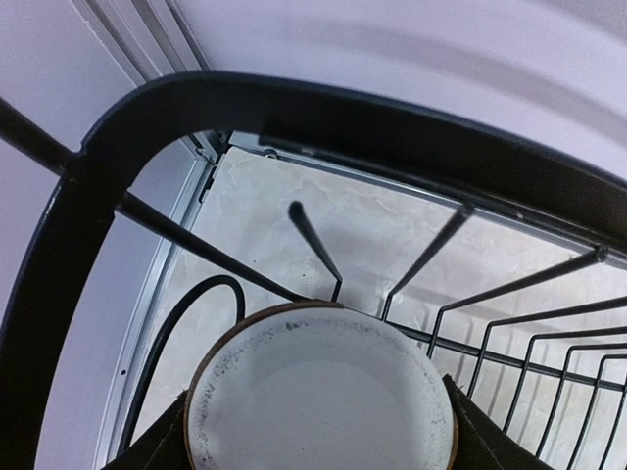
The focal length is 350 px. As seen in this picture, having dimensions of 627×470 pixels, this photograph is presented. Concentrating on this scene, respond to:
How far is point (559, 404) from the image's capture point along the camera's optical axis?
0.154 metres

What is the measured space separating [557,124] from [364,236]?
0.400 ft

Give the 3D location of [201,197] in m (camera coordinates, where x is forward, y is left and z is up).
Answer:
(0.236, 0.080, 0.027)

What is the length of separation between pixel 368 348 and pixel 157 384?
166 millimetres

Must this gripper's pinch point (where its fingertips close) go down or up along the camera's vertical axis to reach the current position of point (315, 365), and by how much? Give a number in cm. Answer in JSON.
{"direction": "up", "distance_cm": 2.2}

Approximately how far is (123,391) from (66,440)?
0.208 feet

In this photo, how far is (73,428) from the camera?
0.181 meters

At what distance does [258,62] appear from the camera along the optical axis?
17.9cm

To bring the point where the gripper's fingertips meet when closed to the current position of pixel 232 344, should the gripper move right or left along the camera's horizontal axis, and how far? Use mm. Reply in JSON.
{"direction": "left", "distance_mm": 20}

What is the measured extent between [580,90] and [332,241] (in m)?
0.151

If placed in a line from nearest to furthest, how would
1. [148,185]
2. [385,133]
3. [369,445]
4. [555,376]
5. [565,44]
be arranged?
[385,133] < [369,445] < [565,44] < [555,376] < [148,185]

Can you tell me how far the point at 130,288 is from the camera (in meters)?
0.226

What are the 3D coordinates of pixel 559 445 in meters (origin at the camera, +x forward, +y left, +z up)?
(0.146, -0.150, -0.127)

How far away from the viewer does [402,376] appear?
0.243 feet

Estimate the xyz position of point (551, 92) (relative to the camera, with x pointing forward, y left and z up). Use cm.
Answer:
(11.8, -10.3, 6.3)

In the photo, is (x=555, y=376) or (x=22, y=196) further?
(x=555, y=376)

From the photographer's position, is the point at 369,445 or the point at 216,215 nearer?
the point at 369,445

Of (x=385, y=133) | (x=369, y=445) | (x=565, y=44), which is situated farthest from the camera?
(x=565, y=44)

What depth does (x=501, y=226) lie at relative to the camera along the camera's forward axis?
7.41 inches

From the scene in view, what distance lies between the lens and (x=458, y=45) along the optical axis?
0.121 metres

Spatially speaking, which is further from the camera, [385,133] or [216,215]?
[216,215]

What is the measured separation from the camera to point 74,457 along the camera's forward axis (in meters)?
0.180

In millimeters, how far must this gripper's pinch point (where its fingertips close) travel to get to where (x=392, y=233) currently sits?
121

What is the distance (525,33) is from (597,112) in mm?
53

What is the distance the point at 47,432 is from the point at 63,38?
0.239m

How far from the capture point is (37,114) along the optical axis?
121 mm

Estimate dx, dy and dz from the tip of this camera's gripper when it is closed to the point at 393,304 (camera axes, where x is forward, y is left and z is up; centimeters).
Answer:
(9.0, -4.2, 1.4)
